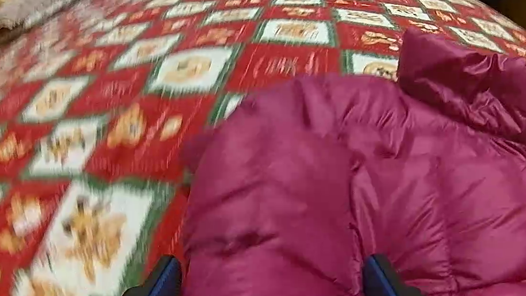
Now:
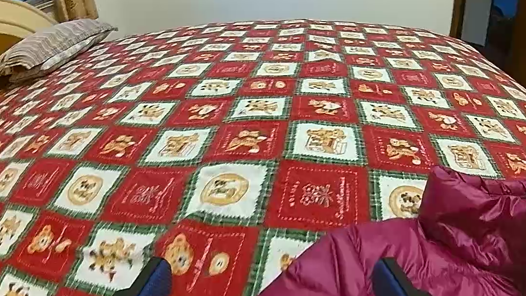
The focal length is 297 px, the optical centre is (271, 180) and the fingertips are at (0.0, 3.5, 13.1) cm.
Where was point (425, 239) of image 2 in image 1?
[405, 95]
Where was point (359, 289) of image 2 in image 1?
[329, 129]
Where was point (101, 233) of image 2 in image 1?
[61, 129]
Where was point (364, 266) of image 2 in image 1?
[334, 109]
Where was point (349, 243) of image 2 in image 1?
[317, 88]
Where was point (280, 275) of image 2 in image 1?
[234, 110]
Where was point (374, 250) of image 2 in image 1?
[346, 93]
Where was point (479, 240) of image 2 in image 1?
[469, 98]
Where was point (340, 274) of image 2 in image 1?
[305, 112]
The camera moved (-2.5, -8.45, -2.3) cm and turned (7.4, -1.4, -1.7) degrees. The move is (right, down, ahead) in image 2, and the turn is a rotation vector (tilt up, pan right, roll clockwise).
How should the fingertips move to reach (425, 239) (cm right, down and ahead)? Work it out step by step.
Match in image 1: (405, 95)
Lens distortion: too large to triangulate
Estimated depth ≈ 22.7 cm
Right of the camera ≈ 13.2 cm
Down from the camera ≈ 5.1 cm
From the fingertips = (right, down, depth) - fingertips = (13.2, 5.1, 22.7) - (0.0, 3.5, 13.1) = (13.2, 1.6, 9.6) cm
Would closing now pinch that exact spot? no
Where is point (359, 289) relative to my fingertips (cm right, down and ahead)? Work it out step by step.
Match in image 1: (329, 129)
Lens distortion: too large to triangulate
Estimated depth ≈ 18.7 cm
Right of the camera ≈ 6.0 cm
Down from the camera ≈ 7.5 cm
From the fingertips = (right, down, depth) - fingertips = (6.0, 7.5, 18.7) - (0.0, 3.5, 13.1) = (6.0, 4.0, 5.6) cm
Would closing now pinch that exact spot? no
